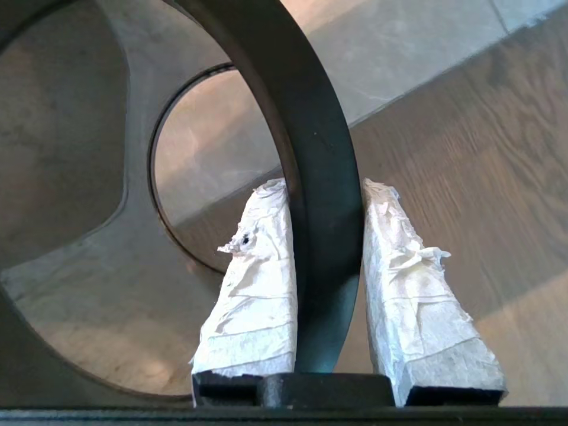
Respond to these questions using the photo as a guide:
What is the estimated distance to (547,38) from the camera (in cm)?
58.1

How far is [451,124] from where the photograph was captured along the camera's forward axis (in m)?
0.58

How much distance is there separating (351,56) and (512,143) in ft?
0.94

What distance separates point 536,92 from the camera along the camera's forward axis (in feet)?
1.92

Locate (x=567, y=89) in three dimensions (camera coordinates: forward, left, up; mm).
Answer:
(585, -446, 195)

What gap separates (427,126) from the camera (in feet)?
1.91

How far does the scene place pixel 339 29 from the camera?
575 millimetres

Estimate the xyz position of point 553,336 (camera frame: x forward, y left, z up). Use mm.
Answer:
(595, -432, -198)

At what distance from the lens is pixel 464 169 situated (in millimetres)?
584

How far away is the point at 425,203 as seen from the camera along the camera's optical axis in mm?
584

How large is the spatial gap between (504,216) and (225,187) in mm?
438

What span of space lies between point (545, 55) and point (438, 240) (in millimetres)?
335

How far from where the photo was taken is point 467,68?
57.8 centimetres

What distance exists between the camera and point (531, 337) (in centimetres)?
59.4

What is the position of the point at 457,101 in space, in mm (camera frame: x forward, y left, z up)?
(581, -268, 172)

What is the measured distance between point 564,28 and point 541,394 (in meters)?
0.58

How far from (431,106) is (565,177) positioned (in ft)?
0.81

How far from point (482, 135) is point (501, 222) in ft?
0.46
